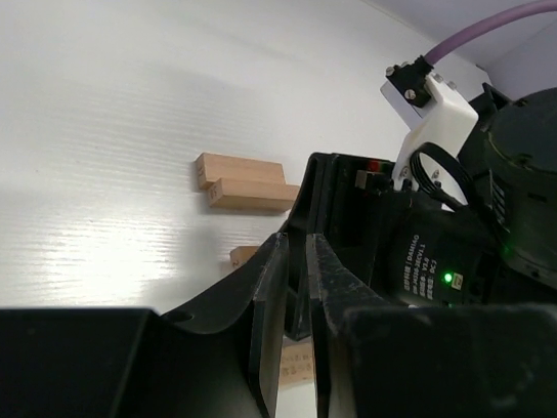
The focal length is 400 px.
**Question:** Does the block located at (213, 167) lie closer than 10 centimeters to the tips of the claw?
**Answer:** No

